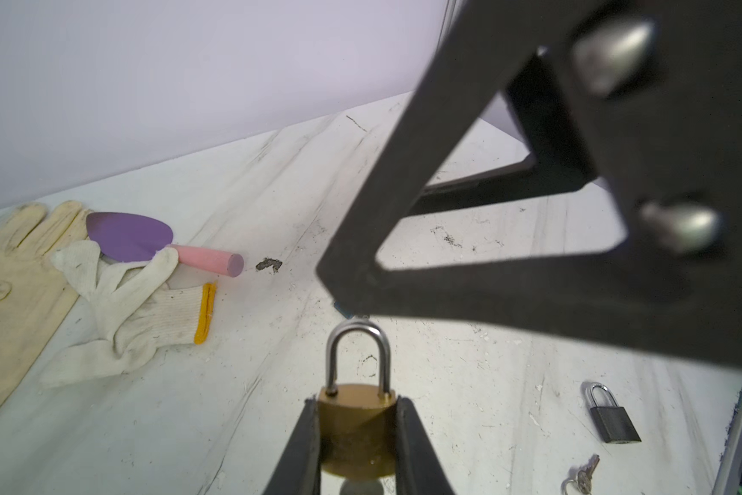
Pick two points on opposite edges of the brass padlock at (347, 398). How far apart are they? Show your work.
Real span ≈ 2.4 cm
Endpoints: (317, 398), (396, 398)
Span in pixels = 396 − 317 = 79 px
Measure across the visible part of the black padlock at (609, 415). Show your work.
Real span ≈ 3.5 cm
Endpoints: (594, 424), (624, 408)
Span in pixels = √((624 − 594)² + (424 − 408)²) = 34 px
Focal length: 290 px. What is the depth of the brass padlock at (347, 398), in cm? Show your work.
Depth = focal length × real span / span in pixels = 290 × 2.4 / 79 = 8.8 cm
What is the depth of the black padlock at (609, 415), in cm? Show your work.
Depth = focal length × real span / span in pixels = 290 × 3.5 / 34 = 29.9 cm
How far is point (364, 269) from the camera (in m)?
0.066
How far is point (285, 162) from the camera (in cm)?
50.1
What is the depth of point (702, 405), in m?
0.304
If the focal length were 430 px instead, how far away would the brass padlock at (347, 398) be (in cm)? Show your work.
Depth = focal length × real span / span in pixels = 430 × 2.4 / 79 = 13.1 cm
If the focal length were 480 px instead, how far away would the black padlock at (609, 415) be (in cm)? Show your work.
Depth = focal length × real span / span in pixels = 480 × 3.5 / 34 = 49.4 cm
